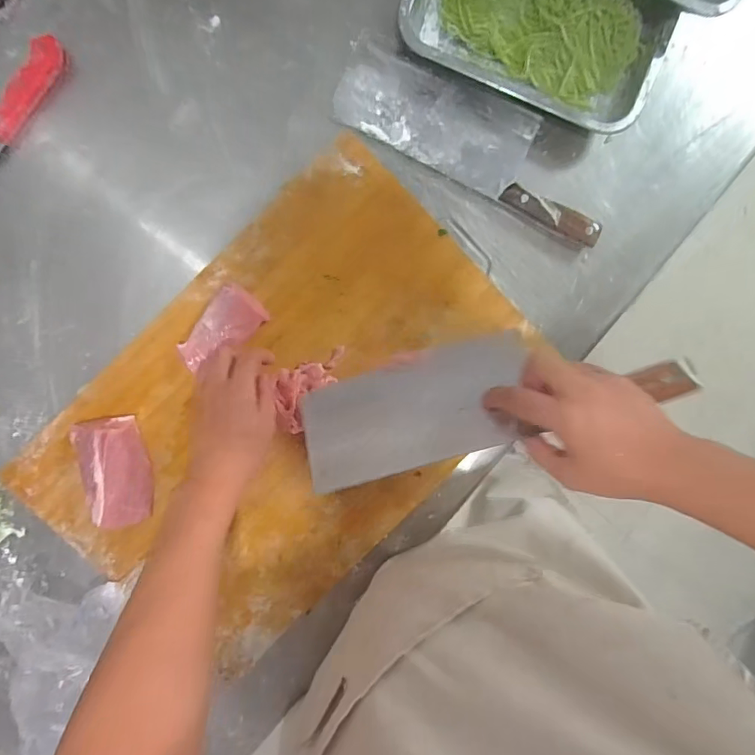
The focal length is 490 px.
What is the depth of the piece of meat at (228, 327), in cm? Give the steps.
Opposite edges: (186, 366), (256, 298)
Real size: about 11.1 cm
Size in pixels = sqrt((256 - 186)^2 + (366 - 298)^2) = 98 px
Distance from the camera = focal length * real size / size in pixels = 490 * 11.1 / 98 = 55.5 cm
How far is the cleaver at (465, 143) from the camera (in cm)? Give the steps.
Opposite edges: (335, 88), (601, 227)
Real size: about 35.2 cm
Size in pixels = sqrt((601 - 335)^2 + (227 - 88)^2) = 300 px
Distance from the camera = focal length * real size / size in pixels = 490 * 35.2 / 300 = 57.5 cm
